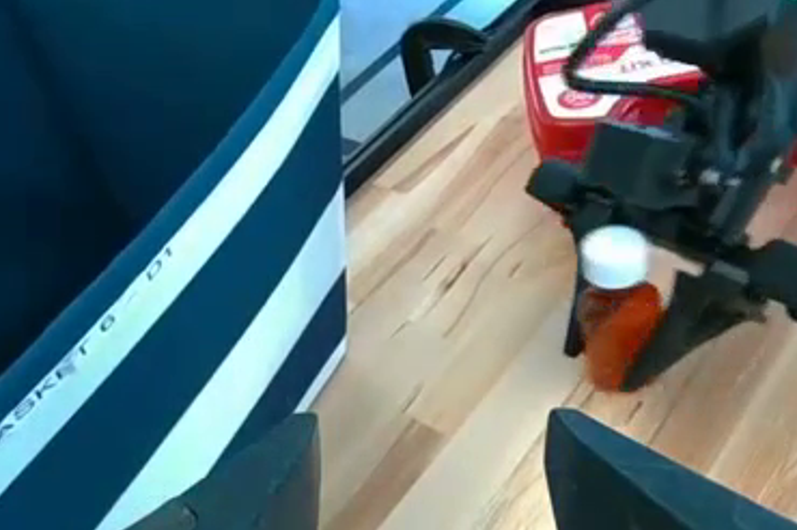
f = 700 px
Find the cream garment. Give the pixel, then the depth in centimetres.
I can't tell, because I don't see any cream garment.
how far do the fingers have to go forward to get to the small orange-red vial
27.8 cm ahead.
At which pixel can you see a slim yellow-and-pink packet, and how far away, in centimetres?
I can't spot any slim yellow-and-pink packet.
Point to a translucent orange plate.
I'd need a view that shows the translucent orange plate, and this one doesn't.
